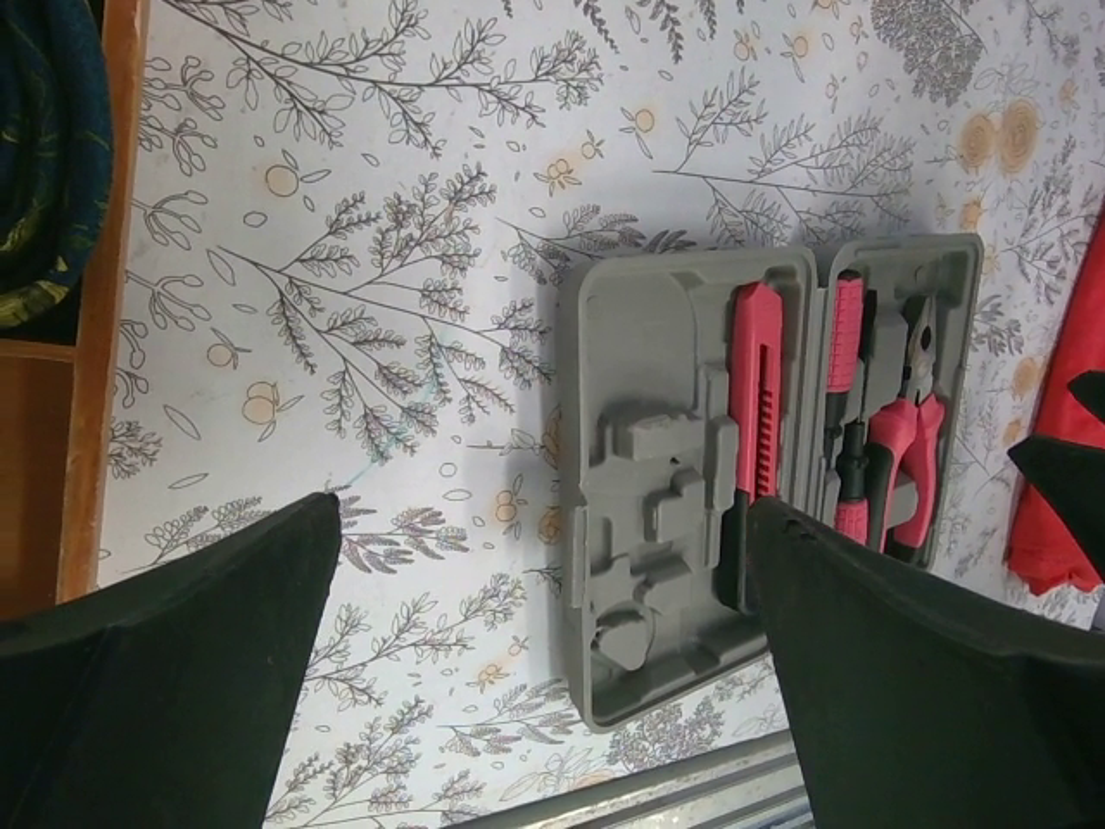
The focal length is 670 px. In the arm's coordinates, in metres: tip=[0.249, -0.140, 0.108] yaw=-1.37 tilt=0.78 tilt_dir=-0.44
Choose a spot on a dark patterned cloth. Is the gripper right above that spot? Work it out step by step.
Dark patterned cloth: at (56, 107)
Spot straight below the gripper: (395, 409)
Gap right in the image ≈ -0.079 m
Gap up in the image ≈ 0.081 m
Image right, in the arm's axes = (cos(yaw), sin(yaw)) = (cos(-1.37), sin(-1.37)) = (0.199, -0.980)
Image up, in the arm's axes = (-sin(yaw), cos(yaw)) = (0.980, 0.199)
Move = gap right * image right + gap up * image up = -0.079 * (0.199, -0.980) + 0.081 * (0.980, 0.199) = (0.064, 0.094) m
Target = tip + move = (0.249, -0.140) + (0.064, 0.094) = (0.313, -0.046) m
Distance to move = sqrt(0.064^2 + 0.094^2) = 0.114 m
Lined up (within 0.02 m)? 0.114 >= 0.02, so no
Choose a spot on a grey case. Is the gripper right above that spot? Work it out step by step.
Grey case: at (643, 332)
Spot straight below the gripper: (395, 409)
Gap right in the image ≈ 0.101 m
Gap up in the image ≈ 0.020 m
Image right, in the arm's axes = (cos(yaw), sin(yaw)) = (cos(-1.37), sin(-1.37)) = (0.199, -0.980)
Image up, in the arm's axes = (-sin(yaw), cos(yaw)) = (0.980, 0.199)
Move = gap right * image right + gap up * image up = 0.101 * (0.199, -0.980) + 0.020 * (0.980, 0.199) = (0.040, -0.095) m
Target = tip + move = (0.249, -0.140) + (0.040, -0.095) = (0.289, -0.235) m
Distance to move = sqrt(0.040^2 + (-0.095)^2) = 0.103 m
Lined up (within 0.02 m)? 0.103 >= 0.02, so no
